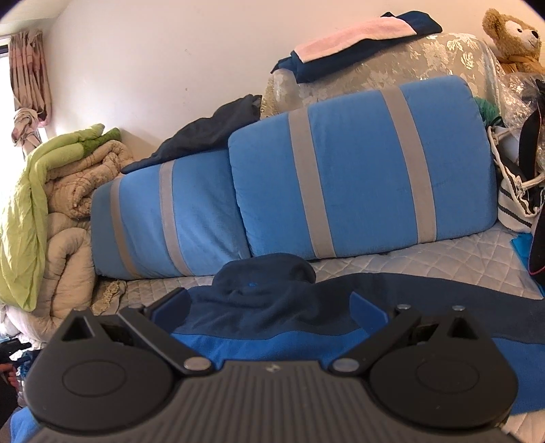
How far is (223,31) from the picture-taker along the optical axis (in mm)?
650

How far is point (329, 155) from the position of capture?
47.0cm

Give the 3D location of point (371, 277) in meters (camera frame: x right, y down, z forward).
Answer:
(0.164, 0.075, 0.382)

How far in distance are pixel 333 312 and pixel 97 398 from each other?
35.9cm

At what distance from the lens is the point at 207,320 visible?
437 mm

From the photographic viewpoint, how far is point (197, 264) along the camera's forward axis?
63.2 centimetres

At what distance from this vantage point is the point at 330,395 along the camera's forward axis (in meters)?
0.046

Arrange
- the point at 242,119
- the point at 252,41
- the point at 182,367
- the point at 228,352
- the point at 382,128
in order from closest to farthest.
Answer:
1. the point at 182,367
2. the point at 228,352
3. the point at 382,128
4. the point at 242,119
5. the point at 252,41

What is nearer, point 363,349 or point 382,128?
point 363,349

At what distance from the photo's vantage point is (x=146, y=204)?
0.636 m

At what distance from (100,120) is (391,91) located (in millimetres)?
1194

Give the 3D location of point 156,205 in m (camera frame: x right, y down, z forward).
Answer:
(-0.297, -0.067, 0.626)

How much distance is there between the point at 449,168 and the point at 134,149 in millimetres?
1111

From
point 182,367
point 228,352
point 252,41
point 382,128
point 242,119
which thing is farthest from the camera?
point 252,41

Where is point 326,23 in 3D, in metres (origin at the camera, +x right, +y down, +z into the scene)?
(0.174, -0.630, 0.563)

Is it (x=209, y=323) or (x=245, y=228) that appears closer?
(x=209, y=323)

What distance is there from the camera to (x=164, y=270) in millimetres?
673

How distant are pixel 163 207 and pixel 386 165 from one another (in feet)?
1.747

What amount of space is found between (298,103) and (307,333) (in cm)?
50.1

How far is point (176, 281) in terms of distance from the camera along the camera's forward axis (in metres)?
0.668

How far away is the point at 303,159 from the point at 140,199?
45.6 centimetres

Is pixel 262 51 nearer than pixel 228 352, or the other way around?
pixel 228 352

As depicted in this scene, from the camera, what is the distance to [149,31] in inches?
27.00
